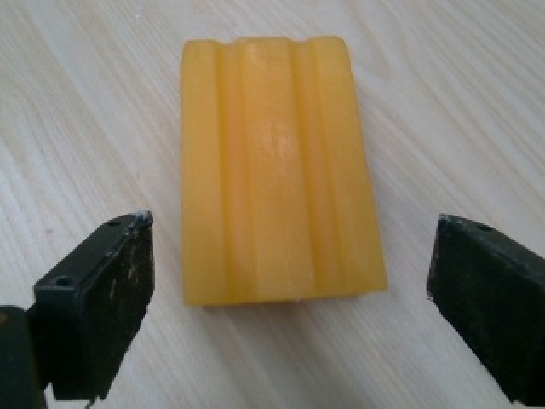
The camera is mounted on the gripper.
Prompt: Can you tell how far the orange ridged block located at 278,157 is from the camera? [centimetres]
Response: 14.0 centimetres

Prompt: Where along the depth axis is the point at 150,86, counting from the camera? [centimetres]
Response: 17.9 centimetres

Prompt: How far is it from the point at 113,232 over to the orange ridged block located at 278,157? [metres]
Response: 0.075 metres

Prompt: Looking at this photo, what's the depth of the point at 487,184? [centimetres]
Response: 18.0 centimetres

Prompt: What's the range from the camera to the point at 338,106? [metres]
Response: 0.149 metres

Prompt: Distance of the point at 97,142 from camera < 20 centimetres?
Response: Yes

